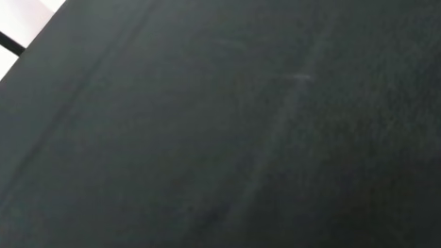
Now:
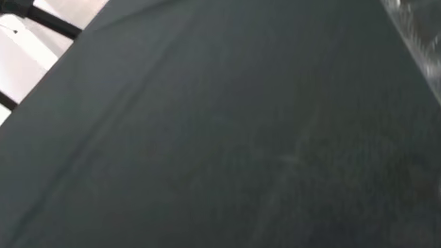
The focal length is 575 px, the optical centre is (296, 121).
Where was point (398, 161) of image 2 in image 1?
[428, 66]
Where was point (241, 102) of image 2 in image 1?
[247, 21]
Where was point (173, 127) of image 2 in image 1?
[175, 56]
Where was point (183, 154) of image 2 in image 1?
[185, 82]
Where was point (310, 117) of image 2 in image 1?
[323, 29]
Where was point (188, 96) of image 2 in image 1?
[191, 22]
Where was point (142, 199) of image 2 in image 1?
[140, 132]
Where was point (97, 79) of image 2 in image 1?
[101, 16]
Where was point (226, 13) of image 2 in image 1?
out of view
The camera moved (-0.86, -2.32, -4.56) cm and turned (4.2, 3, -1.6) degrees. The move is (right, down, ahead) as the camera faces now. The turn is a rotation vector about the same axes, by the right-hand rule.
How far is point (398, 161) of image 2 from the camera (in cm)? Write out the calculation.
Same point in image 1: (428, 66)
Lens distortion: small
Without the rotation = (428, 66) rotated by (-4.2, -3, 1.6) degrees = (397, 112)
Disparity in y = 112 - 161 = -49 px
Pixels from centre = 112 - 121 = -9 px
Depth = (focal length * move down - pixels from centre * move ahead) / disparity = (575 * (-2.32) - (-9) * (-4.56)) / (-49) = (-1334 - 41.04) / (-49) = -1375.04 / (-49) = 28.1 cm
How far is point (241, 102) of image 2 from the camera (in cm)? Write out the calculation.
Same point in image 1: (247, 21)
Lens distortion: small
Without the rotation = (247, 21) rotated by (-4.2, -3, 1.6) degrees = (219, 62)
Disparity in y = 62 - 102 = -40 px
Pixels from centre = 62 - 121 = -59 px
Depth = (focal length * move down - pixels from centre * move ahead) / disparity = (575 * (-2.32) - (-59) * (-4.56)) / (-40) = (-1334 - 269.04) / (-40) = -1603.04 / (-40) = 40.1 cm
